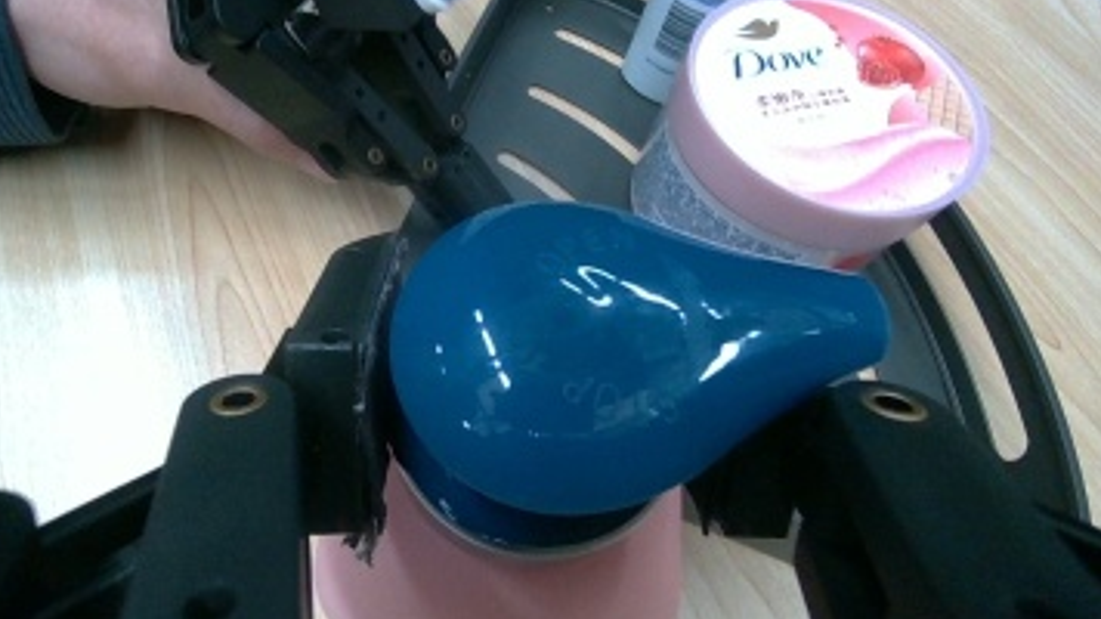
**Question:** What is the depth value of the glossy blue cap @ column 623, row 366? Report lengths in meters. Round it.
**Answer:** It's roughly 0.07 meters from the lens.

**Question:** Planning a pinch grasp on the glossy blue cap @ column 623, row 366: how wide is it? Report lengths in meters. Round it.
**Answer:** It measures about 0.05 meters.

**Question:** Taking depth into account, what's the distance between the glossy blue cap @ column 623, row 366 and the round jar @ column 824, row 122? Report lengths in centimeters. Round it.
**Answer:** Just about 17 centimeters.

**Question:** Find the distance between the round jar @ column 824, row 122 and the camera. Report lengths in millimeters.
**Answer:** Maybe 206 millimeters.

